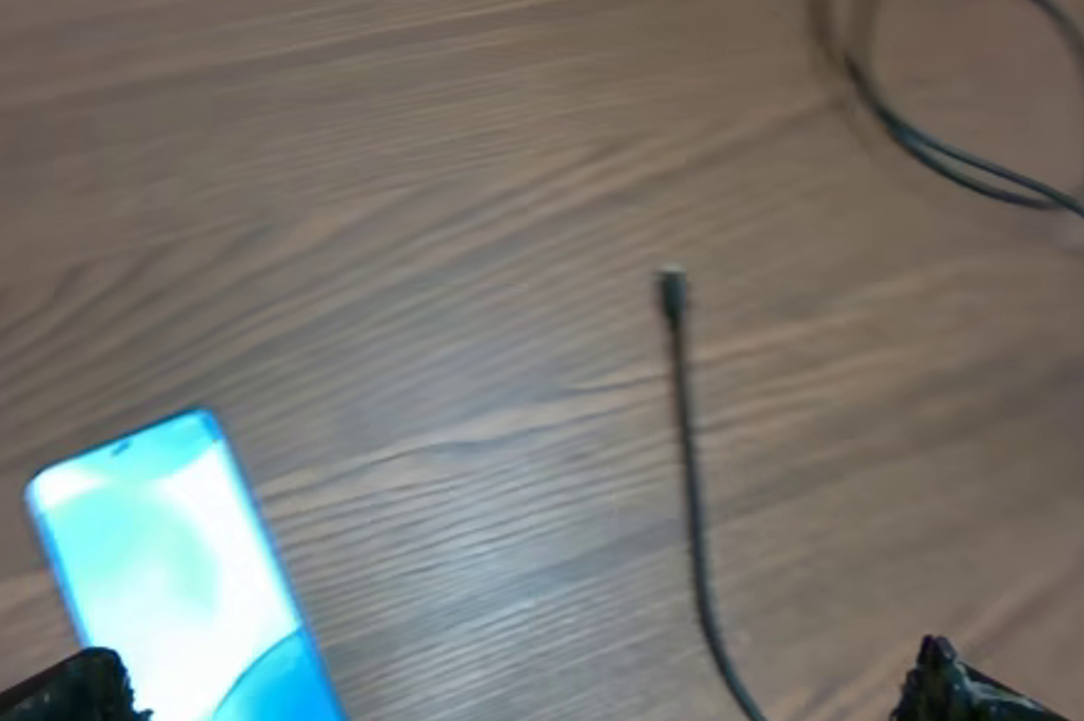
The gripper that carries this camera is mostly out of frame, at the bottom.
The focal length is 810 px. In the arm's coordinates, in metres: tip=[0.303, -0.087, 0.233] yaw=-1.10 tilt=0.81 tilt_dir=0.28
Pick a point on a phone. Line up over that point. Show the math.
Phone: pixel (174, 583)
Spot straight below the gripper: (409, 692)
Offset right in the picture ≈ -0.092 m
Offset up in the picture ≈ 0.039 m
Picture right, in the arm's axes = (cos(yaw), sin(yaw)) = (cos(-1.10), sin(-1.10)) = (0.454, -0.891)
Picture up, in the arm's axes = (-sin(yaw), cos(yaw)) = (0.891, 0.454)
Move = offset right × picture right + offset up × picture up = -0.092 × (0.454, -0.891) + 0.039 × (0.891, 0.454) = (-0.007, 0.100) m
Goal = tip + move = (0.303, -0.087) + (-0.007, 0.100) = (0.296, 0.013) m
Length of the move = √((-0.007)² + 0.100²) = 0.100 m
Already lined up (within 0.02 m)? 0.100 ≥ 0.02, so no
